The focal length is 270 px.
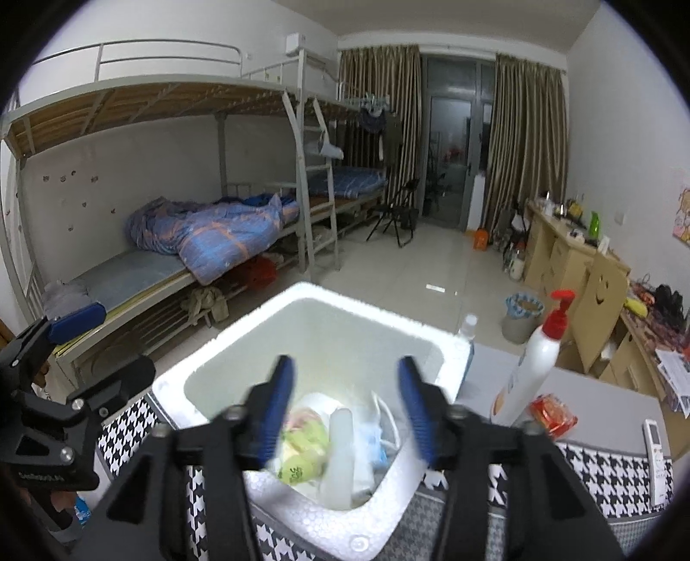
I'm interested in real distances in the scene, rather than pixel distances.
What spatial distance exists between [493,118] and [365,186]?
79.17 inches

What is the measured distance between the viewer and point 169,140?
5.062 feet

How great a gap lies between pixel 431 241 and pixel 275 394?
10.692 feet

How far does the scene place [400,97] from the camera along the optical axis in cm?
284.5

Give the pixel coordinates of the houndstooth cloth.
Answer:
[604,471]

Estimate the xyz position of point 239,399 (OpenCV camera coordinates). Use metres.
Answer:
(-0.092, 0.091, 0.204)

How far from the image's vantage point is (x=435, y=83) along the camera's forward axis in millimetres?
2673

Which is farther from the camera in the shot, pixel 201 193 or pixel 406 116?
pixel 406 116

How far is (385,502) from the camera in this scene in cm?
9.4

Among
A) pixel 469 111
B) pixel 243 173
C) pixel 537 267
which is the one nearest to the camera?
pixel 537 267

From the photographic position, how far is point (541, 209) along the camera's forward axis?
1974 mm

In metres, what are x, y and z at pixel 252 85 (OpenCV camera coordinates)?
(-0.553, -1.240, 1.138)

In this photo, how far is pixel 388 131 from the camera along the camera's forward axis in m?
2.875

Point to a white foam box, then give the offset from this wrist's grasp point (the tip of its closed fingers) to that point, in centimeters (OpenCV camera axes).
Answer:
(311, 294), offset (-3.4, -3.6, 11.9)

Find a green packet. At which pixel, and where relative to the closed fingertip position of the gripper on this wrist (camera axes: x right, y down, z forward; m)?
(302, 449), offset (-0.039, 0.098, 0.069)

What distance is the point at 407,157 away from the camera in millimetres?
3256

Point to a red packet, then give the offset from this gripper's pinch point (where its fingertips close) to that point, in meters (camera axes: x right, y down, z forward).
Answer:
(554, 414), offset (0.294, 0.134, 0.127)

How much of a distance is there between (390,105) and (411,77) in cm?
55.2

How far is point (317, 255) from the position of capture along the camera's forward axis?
256.3 cm

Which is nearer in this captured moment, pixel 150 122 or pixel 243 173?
pixel 150 122

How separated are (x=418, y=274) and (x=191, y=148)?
7.702 feet

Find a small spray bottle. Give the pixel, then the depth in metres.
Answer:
[468,328], 0.283 metres

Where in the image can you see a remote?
[656,458]
